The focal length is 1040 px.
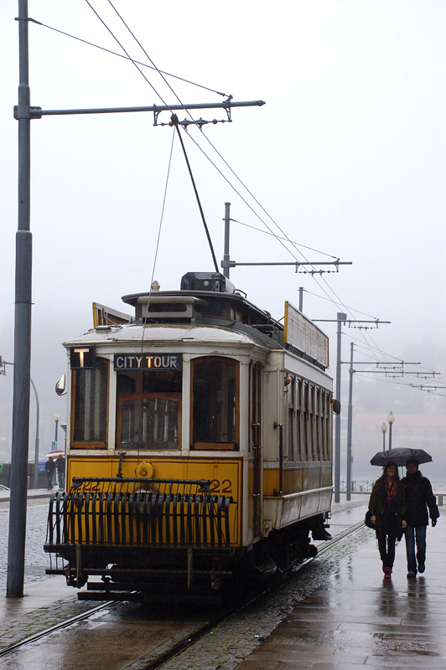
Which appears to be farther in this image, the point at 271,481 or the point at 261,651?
the point at 271,481

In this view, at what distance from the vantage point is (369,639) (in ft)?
31.1

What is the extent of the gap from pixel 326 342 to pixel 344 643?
8524mm

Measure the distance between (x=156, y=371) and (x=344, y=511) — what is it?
81.7ft

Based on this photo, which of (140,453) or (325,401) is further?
(325,401)

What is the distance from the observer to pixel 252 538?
1101 cm

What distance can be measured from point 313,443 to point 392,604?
3667 mm

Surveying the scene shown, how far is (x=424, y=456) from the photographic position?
16.7 meters

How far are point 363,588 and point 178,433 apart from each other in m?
4.00

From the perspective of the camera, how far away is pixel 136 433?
10852mm

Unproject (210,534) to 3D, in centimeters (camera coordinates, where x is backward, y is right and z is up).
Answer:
(-1026, -13, -197)

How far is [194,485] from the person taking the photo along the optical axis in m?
10.5

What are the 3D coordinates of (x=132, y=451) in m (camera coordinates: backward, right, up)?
(-10.73, -0.93, -1.20)

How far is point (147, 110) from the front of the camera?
12484 millimetres

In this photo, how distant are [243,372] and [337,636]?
2887mm

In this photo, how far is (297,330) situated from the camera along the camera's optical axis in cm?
1361

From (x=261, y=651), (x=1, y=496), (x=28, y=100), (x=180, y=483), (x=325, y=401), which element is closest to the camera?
(x=261, y=651)

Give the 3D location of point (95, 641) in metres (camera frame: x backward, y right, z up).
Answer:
(-9.25, -1.13, -2.73)

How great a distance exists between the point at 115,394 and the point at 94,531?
1.46 meters

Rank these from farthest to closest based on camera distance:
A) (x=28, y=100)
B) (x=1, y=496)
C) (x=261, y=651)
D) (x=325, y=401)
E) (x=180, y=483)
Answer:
(x=1, y=496) → (x=325, y=401) → (x=28, y=100) → (x=180, y=483) → (x=261, y=651)

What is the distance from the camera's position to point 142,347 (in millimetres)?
10961

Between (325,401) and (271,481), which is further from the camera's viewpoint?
(325,401)

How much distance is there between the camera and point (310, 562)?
16781 mm
